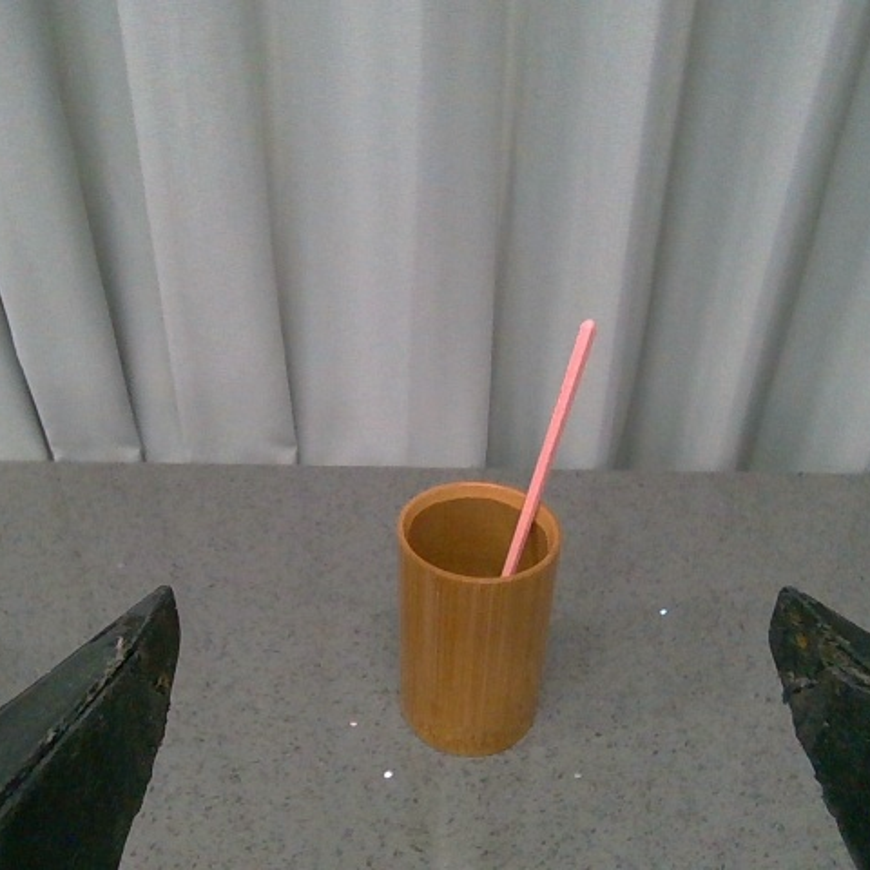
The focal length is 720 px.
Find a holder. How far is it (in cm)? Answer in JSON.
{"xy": [477, 626], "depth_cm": 34.7}
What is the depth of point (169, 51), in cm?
46.7
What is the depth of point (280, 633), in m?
0.477
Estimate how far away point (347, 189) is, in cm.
54.2
